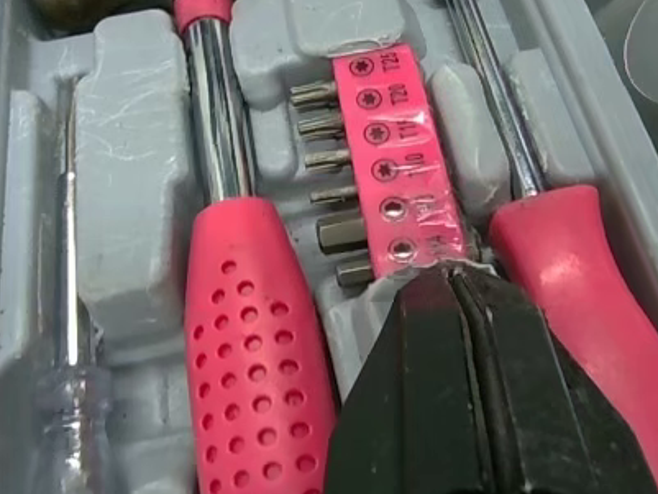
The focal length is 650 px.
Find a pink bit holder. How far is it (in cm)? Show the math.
Position in the image: (379, 158)
Endpoints: (353, 169), (441, 149)
Size in the image = √((441 - 353)² + (169 - 149)²) = 90 px
Actual size ≈ 1.5 cm
Distance = focal length · actual size / size in the image = 650 · 1.5 / 90 = 10.8 cm
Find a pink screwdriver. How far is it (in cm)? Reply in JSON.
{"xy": [573, 258], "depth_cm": 9.2}
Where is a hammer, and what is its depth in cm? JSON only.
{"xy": [223, 158], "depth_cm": 11.0}
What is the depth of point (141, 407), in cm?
9.7
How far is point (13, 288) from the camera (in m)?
0.097
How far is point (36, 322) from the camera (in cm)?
9.7
